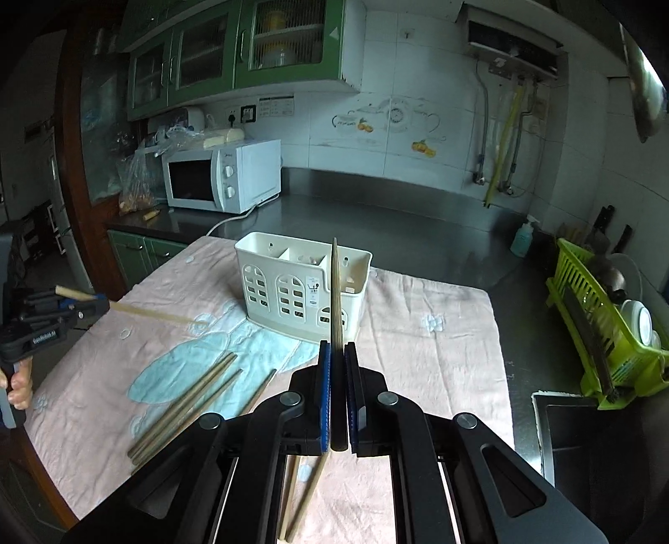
(1) Which one is closer to the lens, the point at (306,93) or the point at (274,416), in this image? Reply in plain English.
Solution: Depth-wise, of the point at (306,93) and the point at (274,416), the nearer is the point at (274,416).
(2) distance from camera to the point at (453,321)? Reply in plain English.
Solution: The point at (453,321) has a depth from the camera of 461 mm.
(3) What's the as-the-crow-flies distance from the point at (453,321) to the point at (274,111)? Reply in plain English.
Solution: The Euclidean distance from the point at (453,321) to the point at (274,111) measures 1077 mm.
(4) What's farther from the viewpoint: the point at (274,111) or the point at (156,422)? Reply in plain English.
Solution: For the point at (274,111) versus the point at (156,422), the deeper object is the point at (274,111).
(5) Less than 420 mm from the camera: is that where the point at (220,379) is? Yes or no?
Solution: yes
